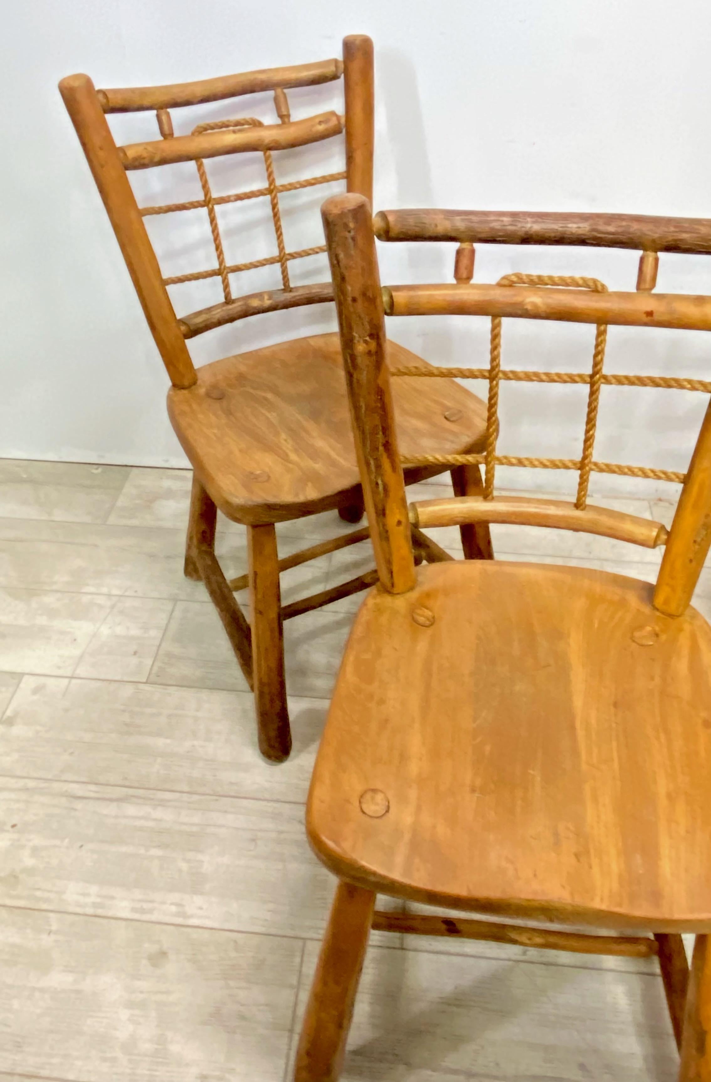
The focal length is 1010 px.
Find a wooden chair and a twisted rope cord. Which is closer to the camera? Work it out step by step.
Wooden chair: pixel (281, 387), depth ≈ 137.4 cm
Twisted rope cord: pixel (551, 378), depth ≈ 97.0 cm
Depths: 97.0 < 137.4
Answer: twisted rope cord
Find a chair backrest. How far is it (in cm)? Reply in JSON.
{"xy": [219, 145], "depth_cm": 126.6}
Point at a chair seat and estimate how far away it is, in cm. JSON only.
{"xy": [304, 428], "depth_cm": 129.4}
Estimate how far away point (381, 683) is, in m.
1.02
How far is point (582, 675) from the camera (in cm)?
102.7
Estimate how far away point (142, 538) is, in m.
1.80
